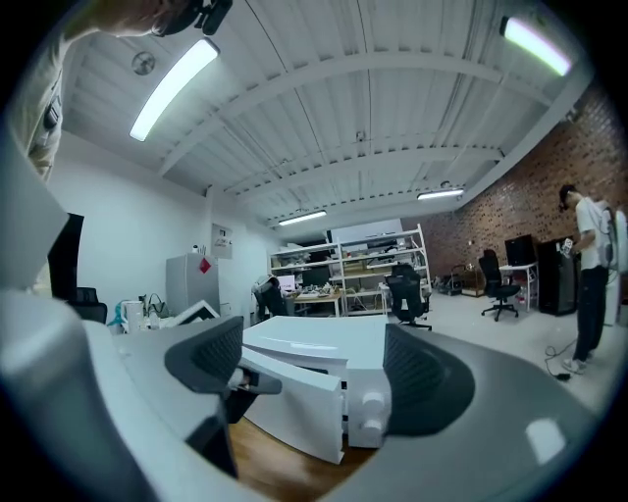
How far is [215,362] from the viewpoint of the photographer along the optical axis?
0.183ft

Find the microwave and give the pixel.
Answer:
(324, 343)

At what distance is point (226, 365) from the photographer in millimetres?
62
